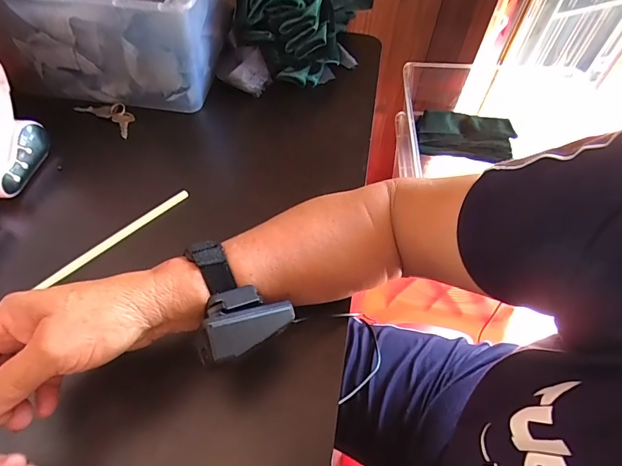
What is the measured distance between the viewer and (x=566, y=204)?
0.238 metres

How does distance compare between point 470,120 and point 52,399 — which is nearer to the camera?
point 52,399

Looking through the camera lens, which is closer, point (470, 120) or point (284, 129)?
point (284, 129)

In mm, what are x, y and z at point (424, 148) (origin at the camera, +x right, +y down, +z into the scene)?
(210, -157, 735)

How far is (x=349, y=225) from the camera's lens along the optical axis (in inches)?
12.40

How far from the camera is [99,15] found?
0.404 m

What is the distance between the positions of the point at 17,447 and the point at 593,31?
3.376 feet

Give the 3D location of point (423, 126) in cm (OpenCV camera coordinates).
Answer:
(20.3, -19.2, 71.8)

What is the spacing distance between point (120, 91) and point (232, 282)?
35.0 cm

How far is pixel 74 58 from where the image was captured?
1.479ft

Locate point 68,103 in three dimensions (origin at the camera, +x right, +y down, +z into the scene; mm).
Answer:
(-305, -162, 498)

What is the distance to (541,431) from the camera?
196 millimetres

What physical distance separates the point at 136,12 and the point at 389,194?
312 mm

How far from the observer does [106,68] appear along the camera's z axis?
47.1 cm

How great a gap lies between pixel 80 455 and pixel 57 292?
171mm

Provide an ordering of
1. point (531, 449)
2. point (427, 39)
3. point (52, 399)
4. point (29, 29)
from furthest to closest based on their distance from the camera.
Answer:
point (427, 39) → point (29, 29) → point (52, 399) → point (531, 449)

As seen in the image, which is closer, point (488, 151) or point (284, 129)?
point (284, 129)

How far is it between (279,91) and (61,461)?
1.501 feet

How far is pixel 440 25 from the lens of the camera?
0.907 metres

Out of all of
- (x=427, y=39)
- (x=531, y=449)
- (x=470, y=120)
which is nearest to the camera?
(x=531, y=449)

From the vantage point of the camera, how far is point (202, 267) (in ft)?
0.913

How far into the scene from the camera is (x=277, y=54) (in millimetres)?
531

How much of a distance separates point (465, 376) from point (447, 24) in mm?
808
